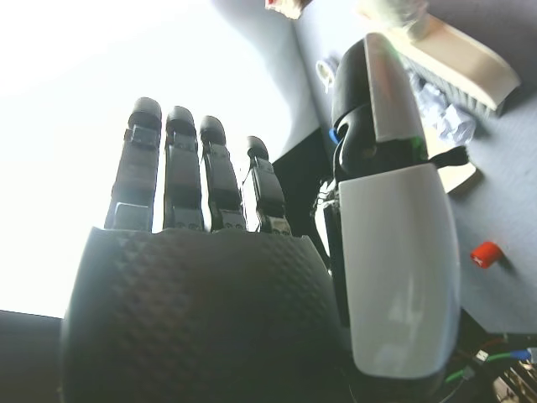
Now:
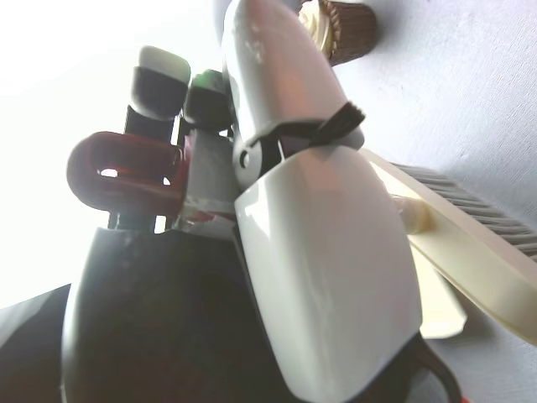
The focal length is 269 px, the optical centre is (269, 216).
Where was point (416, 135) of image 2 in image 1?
[387, 30]
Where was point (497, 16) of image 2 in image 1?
out of view
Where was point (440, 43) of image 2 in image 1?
out of view
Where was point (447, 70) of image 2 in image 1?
out of view
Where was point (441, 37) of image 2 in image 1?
out of view
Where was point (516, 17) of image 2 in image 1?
out of view
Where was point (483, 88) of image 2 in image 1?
out of view
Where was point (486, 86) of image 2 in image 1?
out of view
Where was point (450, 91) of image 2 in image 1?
out of view
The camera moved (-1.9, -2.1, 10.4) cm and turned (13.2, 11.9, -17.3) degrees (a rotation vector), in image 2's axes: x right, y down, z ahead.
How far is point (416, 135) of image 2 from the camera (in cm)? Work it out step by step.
Match in image 1: (387, 30)
Lens distortion: too large to triangulate
Depth by eye ≈ 21.5 cm
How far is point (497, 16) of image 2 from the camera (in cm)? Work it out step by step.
Match in image 1: out of view, so can't triangulate
Depth by eye ≈ 14.0 cm
